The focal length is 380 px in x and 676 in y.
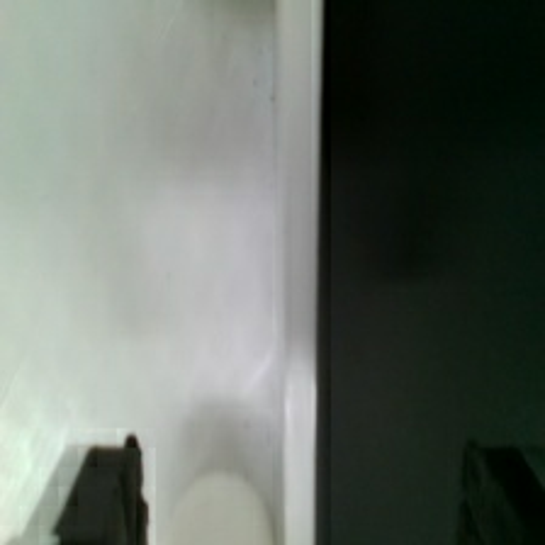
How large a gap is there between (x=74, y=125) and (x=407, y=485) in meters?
0.110

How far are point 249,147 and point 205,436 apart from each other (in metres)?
0.049

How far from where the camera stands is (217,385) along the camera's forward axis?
10.9 centimetres

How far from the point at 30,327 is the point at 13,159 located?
0.082 feet

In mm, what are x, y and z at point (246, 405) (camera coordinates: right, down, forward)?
(-8, 22, 111)

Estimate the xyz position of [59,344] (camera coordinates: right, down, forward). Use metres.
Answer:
(-0.058, 0.011, 0.103)

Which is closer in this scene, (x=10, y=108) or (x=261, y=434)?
(x=10, y=108)

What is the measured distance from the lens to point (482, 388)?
11.6 centimetres

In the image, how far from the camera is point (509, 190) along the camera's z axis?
4.09 inches

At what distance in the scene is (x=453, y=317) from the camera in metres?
0.111

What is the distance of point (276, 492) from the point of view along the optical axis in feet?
0.385

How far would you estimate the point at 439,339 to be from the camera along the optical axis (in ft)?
0.367

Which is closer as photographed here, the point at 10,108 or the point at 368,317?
the point at 10,108

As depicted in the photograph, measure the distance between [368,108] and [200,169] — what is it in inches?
1.70

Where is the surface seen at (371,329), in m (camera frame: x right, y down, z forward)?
(0.027, 0.010, 0.110)

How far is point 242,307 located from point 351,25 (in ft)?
0.161

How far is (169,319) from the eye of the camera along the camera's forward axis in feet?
0.340

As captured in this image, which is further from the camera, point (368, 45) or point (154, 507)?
point (154, 507)

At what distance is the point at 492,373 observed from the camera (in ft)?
0.378

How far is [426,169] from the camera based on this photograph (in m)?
0.101

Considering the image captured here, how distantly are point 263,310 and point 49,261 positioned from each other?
55 millimetres
